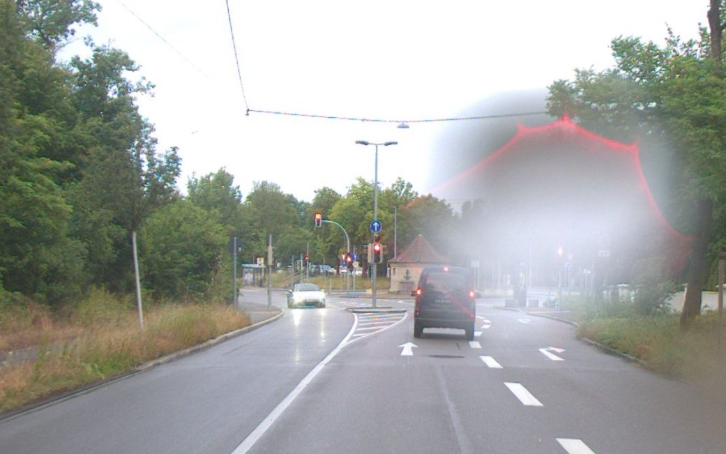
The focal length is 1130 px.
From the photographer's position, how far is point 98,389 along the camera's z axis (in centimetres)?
1572

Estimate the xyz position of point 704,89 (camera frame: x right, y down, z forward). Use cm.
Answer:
(649, -250, 2112)

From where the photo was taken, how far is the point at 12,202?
34.1 m

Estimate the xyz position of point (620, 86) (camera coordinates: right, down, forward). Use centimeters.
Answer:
(495, -256, 2147)

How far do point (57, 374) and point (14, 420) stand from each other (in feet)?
7.52

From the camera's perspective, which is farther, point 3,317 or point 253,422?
point 3,317

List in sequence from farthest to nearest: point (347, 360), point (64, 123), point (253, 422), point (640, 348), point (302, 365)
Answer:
point (64, 123), point (640, 348), point (347, 360), point (302, 365), point (253, 422)

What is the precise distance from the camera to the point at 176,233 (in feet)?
166

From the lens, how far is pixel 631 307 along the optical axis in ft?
94.2

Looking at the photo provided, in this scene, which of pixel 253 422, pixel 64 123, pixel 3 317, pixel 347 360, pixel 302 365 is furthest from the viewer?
pixel 64 123

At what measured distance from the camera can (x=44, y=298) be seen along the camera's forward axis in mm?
33314

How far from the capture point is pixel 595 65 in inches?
927

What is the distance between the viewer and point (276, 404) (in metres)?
13.2

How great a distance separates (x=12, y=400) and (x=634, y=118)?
1305cm

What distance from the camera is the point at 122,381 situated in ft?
56.5

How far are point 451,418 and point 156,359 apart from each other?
10.1 meters

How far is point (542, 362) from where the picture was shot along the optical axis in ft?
68.2

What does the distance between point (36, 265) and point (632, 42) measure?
19.1 meters

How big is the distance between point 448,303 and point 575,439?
710 inches

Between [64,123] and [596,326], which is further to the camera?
[64,123]

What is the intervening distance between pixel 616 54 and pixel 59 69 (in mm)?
24574

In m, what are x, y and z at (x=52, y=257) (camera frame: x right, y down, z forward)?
(-9.05, 0.87, 33.63)

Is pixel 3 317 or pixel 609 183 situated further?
pixel 609 183
